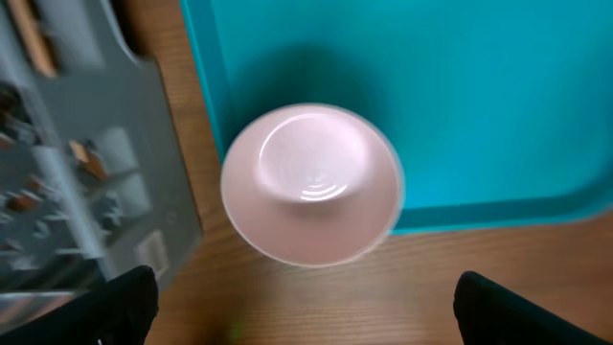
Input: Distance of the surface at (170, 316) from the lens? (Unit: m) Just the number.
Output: 0.336
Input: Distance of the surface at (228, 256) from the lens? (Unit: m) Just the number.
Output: 0.298
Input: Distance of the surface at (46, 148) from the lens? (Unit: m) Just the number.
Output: 0.150
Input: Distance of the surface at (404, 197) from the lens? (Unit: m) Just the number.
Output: 0.257
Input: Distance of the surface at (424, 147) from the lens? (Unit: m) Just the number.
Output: 0.239
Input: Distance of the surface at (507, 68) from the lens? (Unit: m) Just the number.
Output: 0.213
